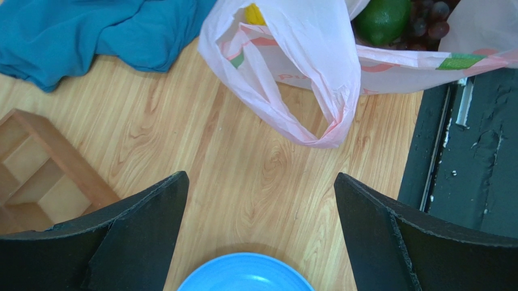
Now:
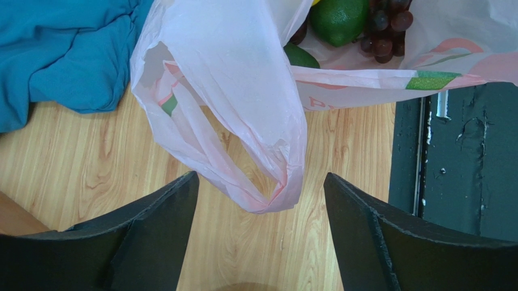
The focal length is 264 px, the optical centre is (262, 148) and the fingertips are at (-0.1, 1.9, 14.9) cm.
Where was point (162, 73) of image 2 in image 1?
[235, 34]
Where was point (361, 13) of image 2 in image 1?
[402, 18]
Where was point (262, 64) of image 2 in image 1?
[334, 32]
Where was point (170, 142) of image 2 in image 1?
[240, 85]
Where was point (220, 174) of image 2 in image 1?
[282, 114]
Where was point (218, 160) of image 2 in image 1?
[279, 105]
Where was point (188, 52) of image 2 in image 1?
[275, 13]
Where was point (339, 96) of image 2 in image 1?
[377, 80]
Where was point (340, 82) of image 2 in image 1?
[384, 58]
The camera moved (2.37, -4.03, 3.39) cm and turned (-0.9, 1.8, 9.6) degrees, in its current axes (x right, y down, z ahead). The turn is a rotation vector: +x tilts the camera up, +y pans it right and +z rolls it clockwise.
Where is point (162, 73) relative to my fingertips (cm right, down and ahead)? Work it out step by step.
In image 1: (235, 34)
Lens distortion: small
Without the rotation = (235, 34) rotated by (0.9, -1.8, -9.6) degrees = (207, 35)
Shift in x = 207 - 162 = 45 px
Pixels from centre = 207 - 262 = -55 px
Depth = (focal length × move right - pixels from centre × move ahead) / shift = (264 × 2.37 - (-55) × 3.39) / 45 = (625.68 - (-186.45)) / 45 = 812.13 / 45 = 18.0 cm
Right of the camera = (x - centre x) × depth / focal length = (162 - 262) × 18.0 / 264 = -6.8 cm
Down from the camera = (y - centre y) × depth / focal length = (73 - 148) × 18.0 / 264 = -5.1 cm
Offset = (right, down, depth) - fingertips = (-6.8, -5.1, 18.0) - (-0.1, 1.9, 14.9) = (-6.7, -7.0, 3.1) cm
Between the fingers? no
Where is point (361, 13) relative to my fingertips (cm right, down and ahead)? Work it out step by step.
In image 1: (402, 18)
Lens distortion: small
Without the rotation = (402, 18) rotated by (0.9, -1.8, -9.6) degrees = (369, -6)
Shift in y = -6 - 13 = -19 px
Pixels from centre = -6 - 148 = -154 px
Depth = (focal length × move down - pixels from centre × move ahead) / shift = (264 × (-4.03) - (-154) × 3.39) / (-19) = (-1063.92 - (-522.06)) / (-19) = -541.86 / (-19) = 28.5 cm
Right of the camera ≈ 10.8 cm
Down from the camera ≈ -14.7 cm
Offset = (right, down, depth) - fingertips = (10.8, -14.7, 28.5) - (-0.1, 1.9, 14.9) = (10.9, -16.6, 13.6) cm
Between the fingers? no
